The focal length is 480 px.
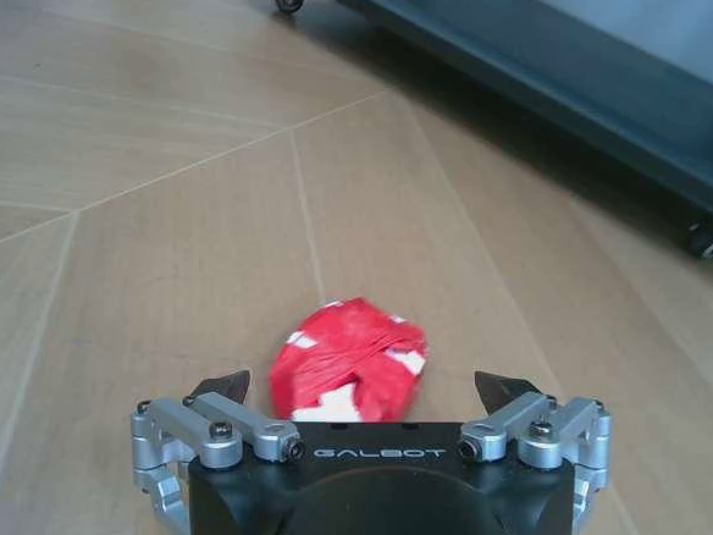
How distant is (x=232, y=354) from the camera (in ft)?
0.771

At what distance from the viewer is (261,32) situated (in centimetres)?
55.2

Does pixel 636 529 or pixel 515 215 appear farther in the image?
pixel 515 215

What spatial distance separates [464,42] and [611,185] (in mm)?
233

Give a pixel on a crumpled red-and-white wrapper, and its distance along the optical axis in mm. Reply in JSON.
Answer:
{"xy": [347, 369], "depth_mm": 216}

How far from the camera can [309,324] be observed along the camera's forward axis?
230 millimetres

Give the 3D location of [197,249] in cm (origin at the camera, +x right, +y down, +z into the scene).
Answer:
(-9.4, -1.0, 27.8)

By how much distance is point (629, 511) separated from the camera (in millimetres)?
245

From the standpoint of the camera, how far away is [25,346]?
0.203 metres

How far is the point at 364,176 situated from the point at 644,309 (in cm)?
24.7

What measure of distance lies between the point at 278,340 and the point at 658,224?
0.449 meters

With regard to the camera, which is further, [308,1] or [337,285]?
[308,1]

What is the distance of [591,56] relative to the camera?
0.594 metres

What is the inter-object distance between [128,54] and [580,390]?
45.0cm

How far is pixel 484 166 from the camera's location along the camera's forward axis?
47.8cm

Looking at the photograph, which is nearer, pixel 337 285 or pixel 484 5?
pixel 337 285

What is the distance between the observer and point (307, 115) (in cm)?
43.9

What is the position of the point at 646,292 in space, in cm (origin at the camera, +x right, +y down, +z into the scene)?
(24.1, 2.1, 40.4)
